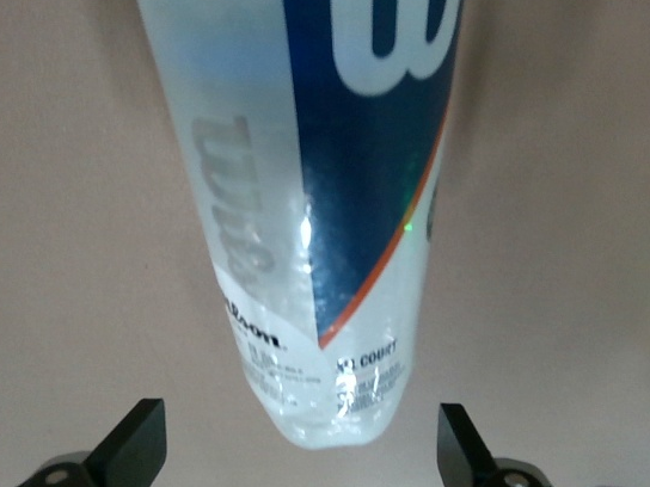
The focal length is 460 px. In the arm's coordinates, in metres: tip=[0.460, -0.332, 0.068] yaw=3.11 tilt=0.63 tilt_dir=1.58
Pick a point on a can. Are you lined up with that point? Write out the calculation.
Can: at (317, 191)
Going straight down, the gripper lands at: (302, 411)
Gap right in the image ≈ 0.009 m
Gap up in the image ≈ 0.097 m
Image right, in the arm's axes = (cos(yaw), sin(yaw)) = (cos(3.11), sin(3.11)) = (-1.000, 0.032)
Image up, in the arm's axes = (-sin(yaw), cos(yaw)) = (-0.032, -1.000)
Move = gap right · image right + gap up · image up = 0.009 · (-1.000, 0.032) + 0.097 · (-0.032, -1.000) = (-0.012, -0.097) m
Goal = tip + move = (0.460, -0.332) + (-0.012, -0.097) = (0.448, -0.429) m
Distance to move = √((-0.012)² + (-0.097)²) = 0.098 m
Lined up (within 0.02 m)? 0.098 ≥ 0.02, so no
